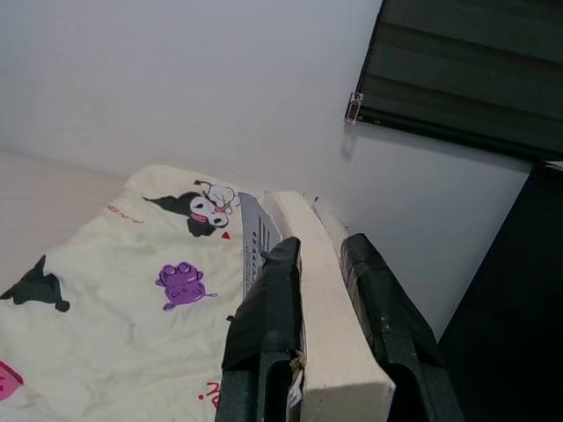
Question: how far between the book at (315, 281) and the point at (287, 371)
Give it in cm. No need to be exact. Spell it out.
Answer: three centimetres

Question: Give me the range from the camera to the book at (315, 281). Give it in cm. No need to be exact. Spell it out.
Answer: nine centimetres

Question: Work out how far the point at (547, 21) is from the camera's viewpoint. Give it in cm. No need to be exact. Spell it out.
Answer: eighty-four centimetres

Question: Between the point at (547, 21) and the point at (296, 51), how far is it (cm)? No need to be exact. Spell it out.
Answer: fifty-nine centimetres

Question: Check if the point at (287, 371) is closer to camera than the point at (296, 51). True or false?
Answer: true

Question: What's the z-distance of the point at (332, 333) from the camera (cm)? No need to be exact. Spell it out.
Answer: seven centimetres

